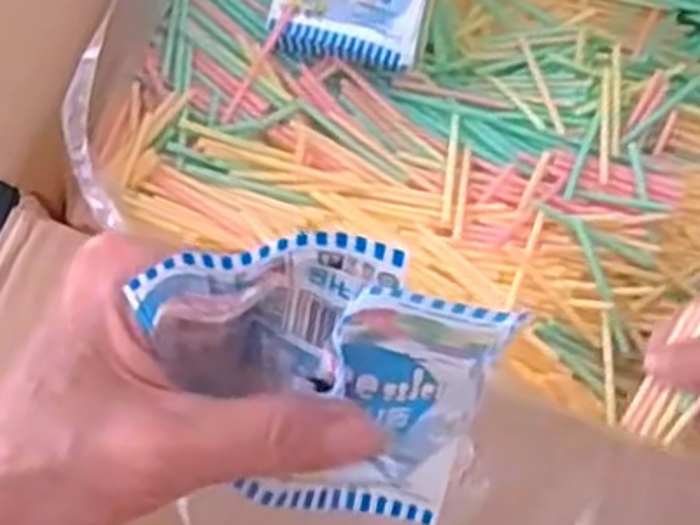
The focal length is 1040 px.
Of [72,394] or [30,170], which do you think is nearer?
[72,394]

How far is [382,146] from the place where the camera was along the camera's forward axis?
1.645ft

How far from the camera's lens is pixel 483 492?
370 millimetres

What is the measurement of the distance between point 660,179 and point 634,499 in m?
0.203

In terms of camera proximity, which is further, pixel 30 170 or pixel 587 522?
pixel 30 170

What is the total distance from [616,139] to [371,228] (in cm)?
13.7

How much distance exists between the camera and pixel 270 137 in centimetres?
48.8

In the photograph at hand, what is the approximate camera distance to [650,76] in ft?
1.792

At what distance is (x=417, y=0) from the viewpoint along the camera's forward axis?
50.5 cm

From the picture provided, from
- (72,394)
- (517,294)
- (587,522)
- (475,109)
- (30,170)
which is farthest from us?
(475,109)

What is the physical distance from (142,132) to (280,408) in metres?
0.238

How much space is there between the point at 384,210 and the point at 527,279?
0.071 m

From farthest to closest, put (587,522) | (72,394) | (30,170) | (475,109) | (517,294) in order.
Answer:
(475,109), (517,294), (30,170), (587,522), (72,394)

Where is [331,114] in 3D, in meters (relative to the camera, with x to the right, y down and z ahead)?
(-0.009, -0.070, 0.499)

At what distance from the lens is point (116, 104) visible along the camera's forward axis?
1.514 ft

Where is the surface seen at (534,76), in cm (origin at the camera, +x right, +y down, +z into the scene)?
(9.2, -9.3, 53.8)

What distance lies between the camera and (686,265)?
519 millimetres

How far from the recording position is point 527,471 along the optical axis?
38.1 centimetres

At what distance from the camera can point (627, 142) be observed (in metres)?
0.532

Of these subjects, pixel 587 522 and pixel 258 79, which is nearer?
pixel 587 522

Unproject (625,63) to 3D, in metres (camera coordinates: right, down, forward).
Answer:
(0.139, -0.100, 0.550)

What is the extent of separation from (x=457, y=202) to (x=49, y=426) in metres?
0.281

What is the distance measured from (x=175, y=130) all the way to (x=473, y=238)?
0.143m
